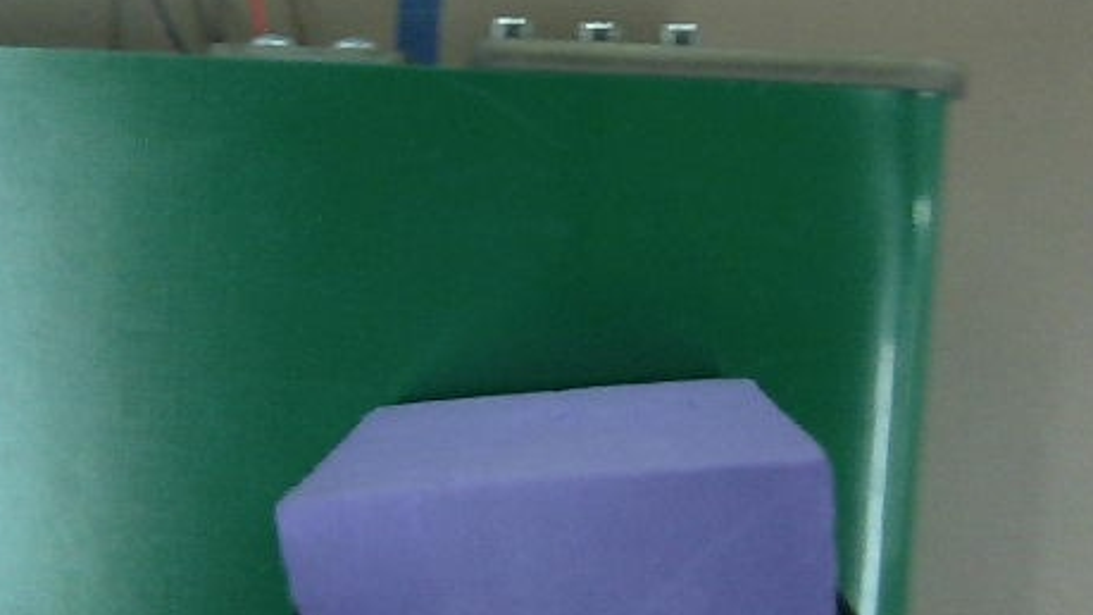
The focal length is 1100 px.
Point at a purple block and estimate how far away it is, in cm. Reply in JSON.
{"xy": [560, 589], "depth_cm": 12.4}
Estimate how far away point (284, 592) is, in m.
0.183
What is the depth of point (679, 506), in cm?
12.3
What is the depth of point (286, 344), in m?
0.183
